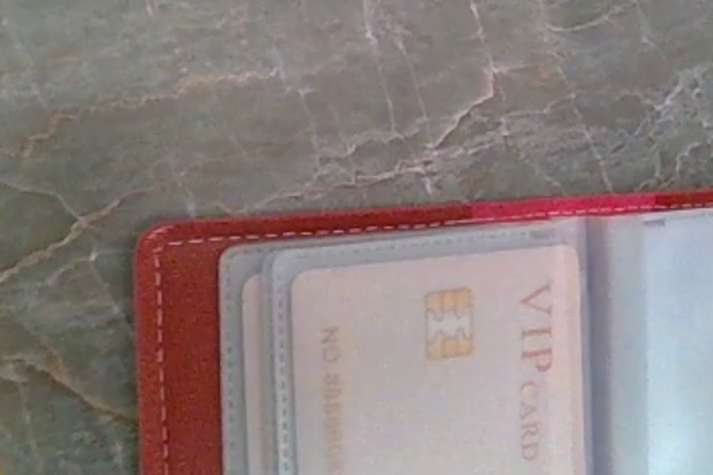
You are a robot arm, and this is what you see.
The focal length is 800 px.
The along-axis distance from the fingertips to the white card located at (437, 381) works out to 35 millimetres.
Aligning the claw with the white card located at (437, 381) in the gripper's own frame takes 9 millimetres right and 23 millimetres down.
